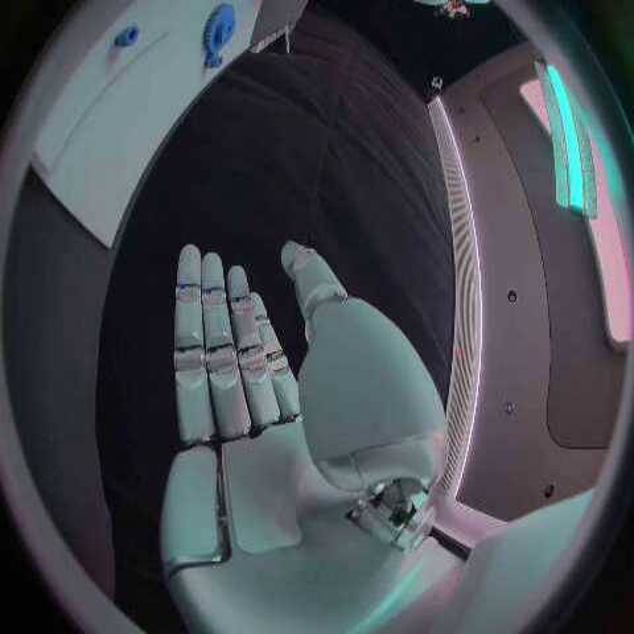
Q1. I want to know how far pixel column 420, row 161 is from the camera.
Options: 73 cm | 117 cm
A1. 117 cm

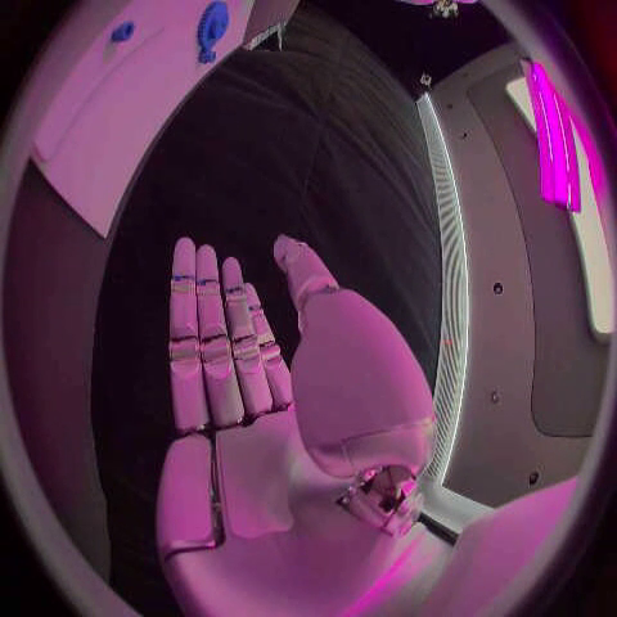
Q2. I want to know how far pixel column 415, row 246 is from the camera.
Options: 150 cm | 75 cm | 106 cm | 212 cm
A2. 106 cm

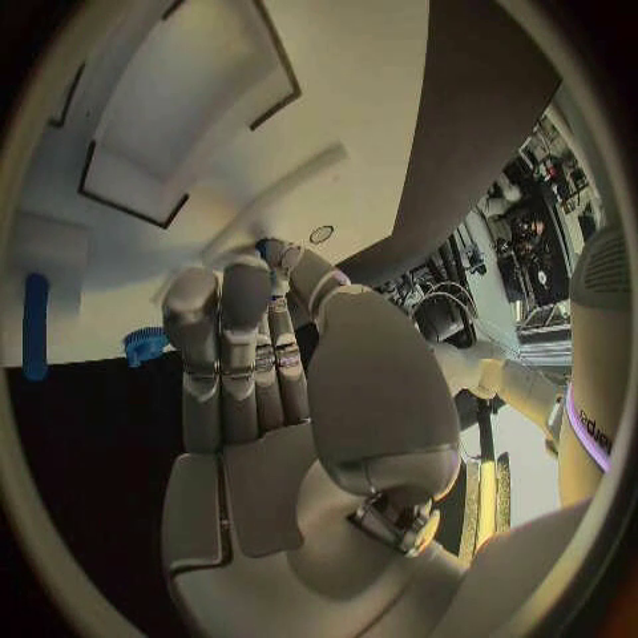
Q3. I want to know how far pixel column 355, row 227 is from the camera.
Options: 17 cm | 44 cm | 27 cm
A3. 17 cm

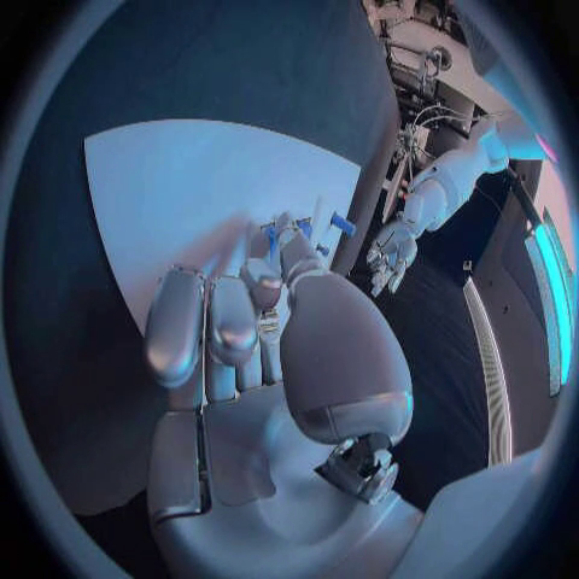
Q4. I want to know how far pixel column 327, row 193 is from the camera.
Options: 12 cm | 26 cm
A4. 26 cm

